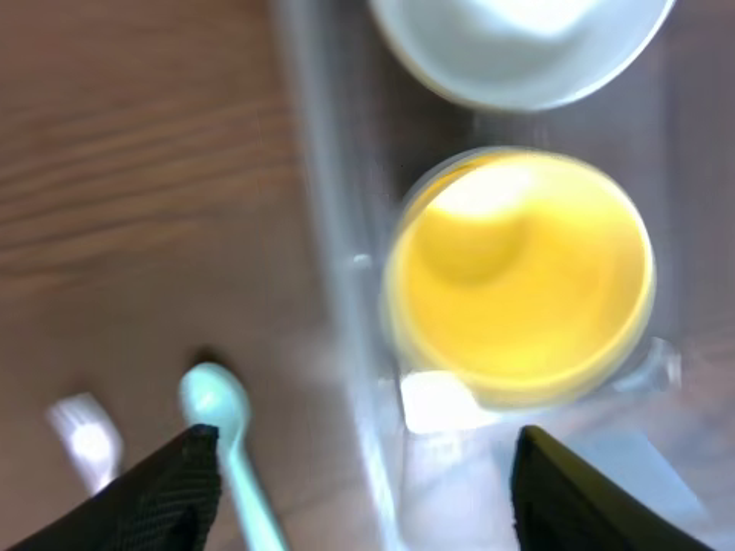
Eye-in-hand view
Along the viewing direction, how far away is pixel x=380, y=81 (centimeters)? 25.6 centimeters
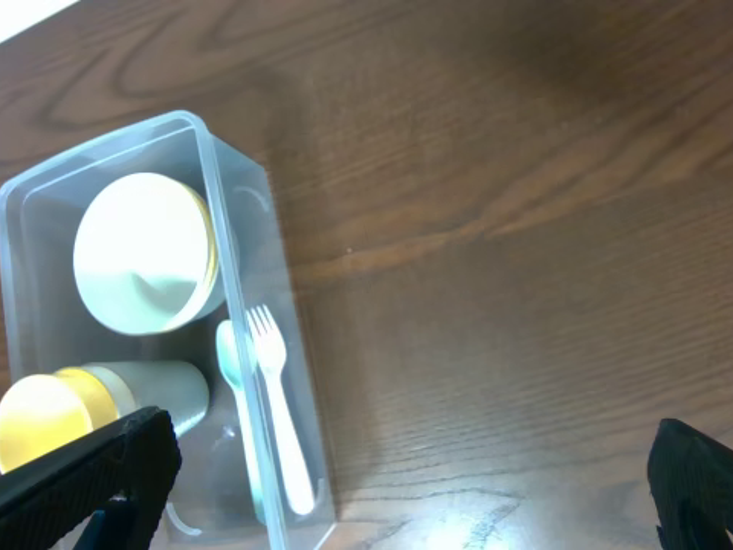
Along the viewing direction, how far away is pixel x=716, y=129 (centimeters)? 30.0 centimeters
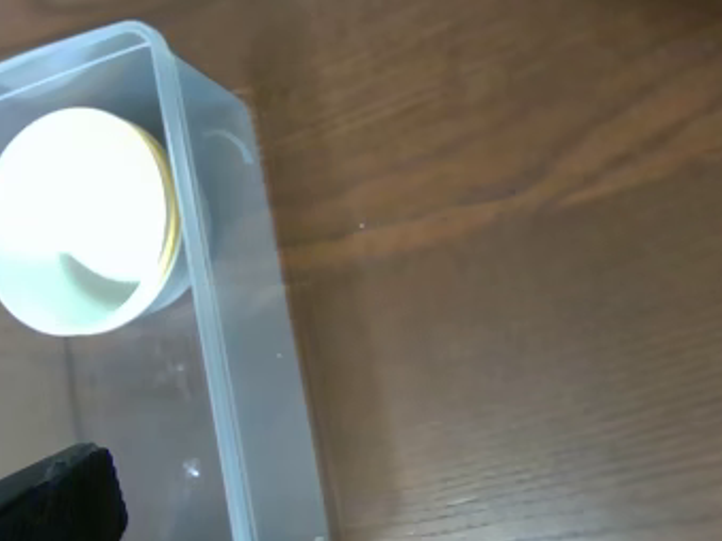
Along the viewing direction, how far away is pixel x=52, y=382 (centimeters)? 45.9 centimeters
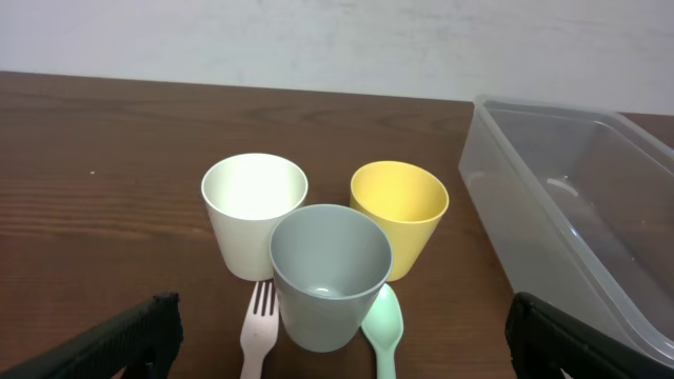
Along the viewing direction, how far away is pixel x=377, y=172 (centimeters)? 29.2 centimeters
